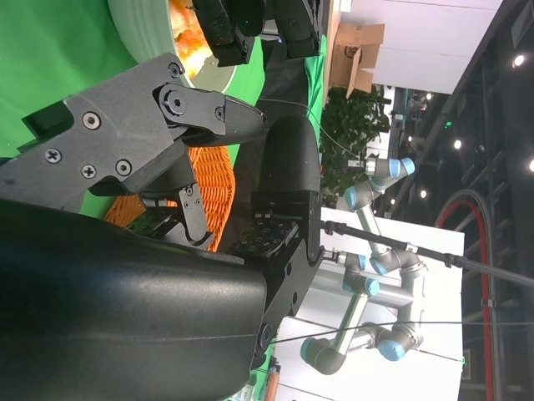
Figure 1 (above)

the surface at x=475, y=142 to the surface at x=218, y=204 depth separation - 4.23 metres
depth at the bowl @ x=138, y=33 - 0.30 metres
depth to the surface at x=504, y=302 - 3.64 metres
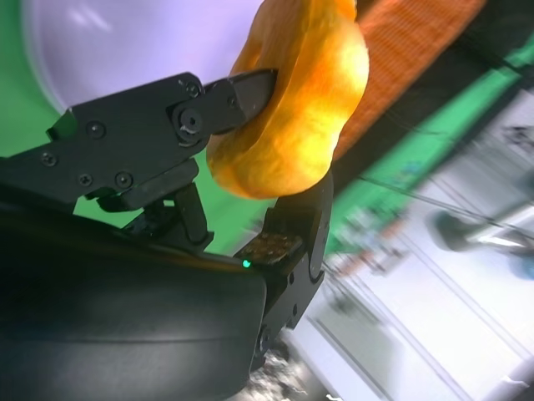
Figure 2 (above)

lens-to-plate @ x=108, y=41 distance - 0.22 metres
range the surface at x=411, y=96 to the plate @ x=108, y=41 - 0.78 metres
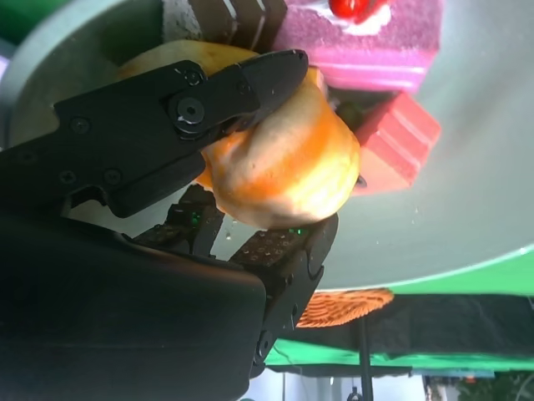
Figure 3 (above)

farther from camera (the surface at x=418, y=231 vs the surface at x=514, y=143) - the surface at x=418, y=231
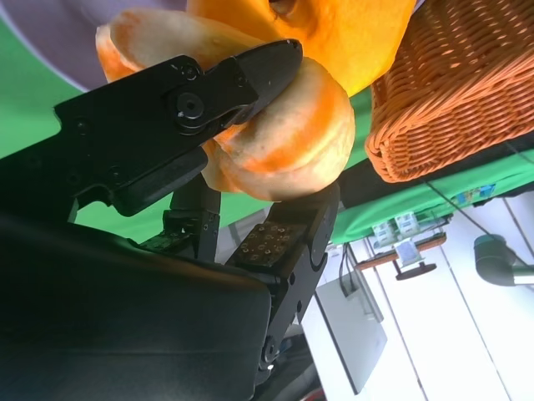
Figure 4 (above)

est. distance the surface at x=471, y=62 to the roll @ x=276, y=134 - 0.13 metres
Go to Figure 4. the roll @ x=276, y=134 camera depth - 0.10 metres
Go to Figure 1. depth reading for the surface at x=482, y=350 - 3.90 metres
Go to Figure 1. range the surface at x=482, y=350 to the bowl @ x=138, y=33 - 4.92 metres
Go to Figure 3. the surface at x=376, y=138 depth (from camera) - 0.15 metres
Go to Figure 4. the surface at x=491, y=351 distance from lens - 1.61 metres
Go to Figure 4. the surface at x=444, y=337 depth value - 1.69 metres
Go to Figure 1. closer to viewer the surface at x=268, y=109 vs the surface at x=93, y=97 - the surface at x=93, y=97
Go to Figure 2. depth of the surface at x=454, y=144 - 1.15 metres
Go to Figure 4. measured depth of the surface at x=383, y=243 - 0.82 metres
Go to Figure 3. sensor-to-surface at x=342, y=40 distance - 0.14 metres
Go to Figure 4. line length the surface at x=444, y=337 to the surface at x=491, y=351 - 0.21 metres
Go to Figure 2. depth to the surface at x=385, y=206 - 1.23 metres
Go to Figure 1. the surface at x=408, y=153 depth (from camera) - 5.69 metres
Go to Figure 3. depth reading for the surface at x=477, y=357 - 0.76 metres
